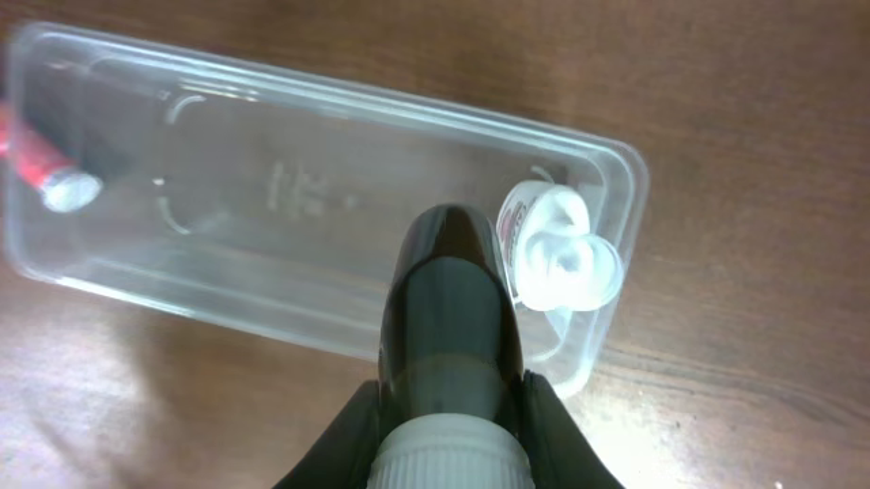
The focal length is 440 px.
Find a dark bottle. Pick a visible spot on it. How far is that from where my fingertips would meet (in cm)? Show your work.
Where the fingertips would meet: at (430, 404), depth: about 9.5 cm
Dark bottle: at (451, 355), depth: about 8.9 cm
Ahead = object depth - fingertip depth = 8.9 - 9.5 = -0.6 cm
Right of the fingertips: about 0.4 cm
Down from the fingertips: about -1.2 cm
Distance = sqrt(ahead^2 + right^2 + down^2) = sqrt((-0.6)^2 + 0.4^2 + (-1.2)^2) = 1.4 cm
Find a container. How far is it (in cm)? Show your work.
Location: (269, 169)
Edges: (282, 338), (336, 80)
Span in the image = sqrt((336 - 282)^2 + (338 - 80)^2) = 264 px
Real span: about 19.7 cm
Depth = focal length * real span / span in the image = 440 * 19.7 / 264 = 32.8 cm
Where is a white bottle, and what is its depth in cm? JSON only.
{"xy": [563, 262], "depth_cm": 20.6}
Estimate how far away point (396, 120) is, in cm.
30.7
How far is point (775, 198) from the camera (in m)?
0.297
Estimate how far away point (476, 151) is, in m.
0.307
